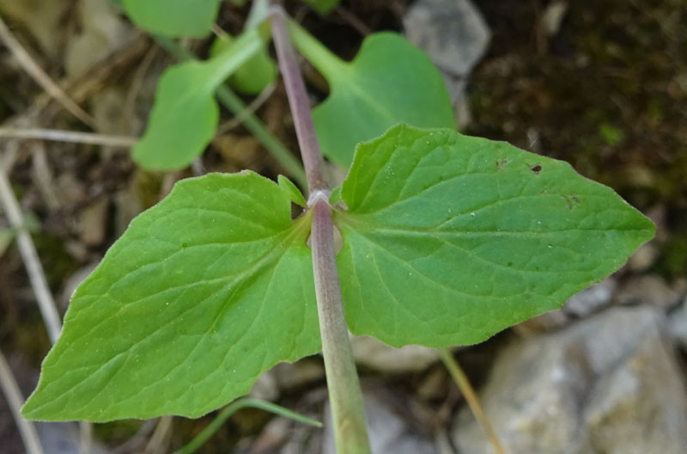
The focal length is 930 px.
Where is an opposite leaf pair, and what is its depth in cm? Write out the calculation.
Location: (392, 272)
Opposite edges: (49, 353), (616, 194)
Apparent size = √((616 − 49)² + (353 − 194)²) = 589 px
True size ≈ 7.7 cm
Distance = focal length × true size / apparent size = 930 × 7.7 / 589 = 12.2 cm
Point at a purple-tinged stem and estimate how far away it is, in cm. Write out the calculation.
Location: (299, 104)
Opposite edges: (275, 6), (319, 190)
Apparent size = √((319 − 275)² + (190 − 6)²) = 189 px
True size ≈ 2.9 cm
Distance = focal length × true size / apparent size = 930 × 2.9 / 189 = 14.3 cm
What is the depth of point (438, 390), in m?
0.186
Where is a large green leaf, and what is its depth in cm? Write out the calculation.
Location: (470, 236)
Opposite edges: (343, 244), (653, 226)
Apparent size = √((653 − 343)² + (244 − 226)²) = 311 px
True size ≈ 4.1 cm
Distance = focal length × true size / apparent size = 930 × 4.1 / 311 = 12.3 cm
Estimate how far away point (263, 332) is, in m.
0.124
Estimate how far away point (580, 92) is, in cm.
17.7
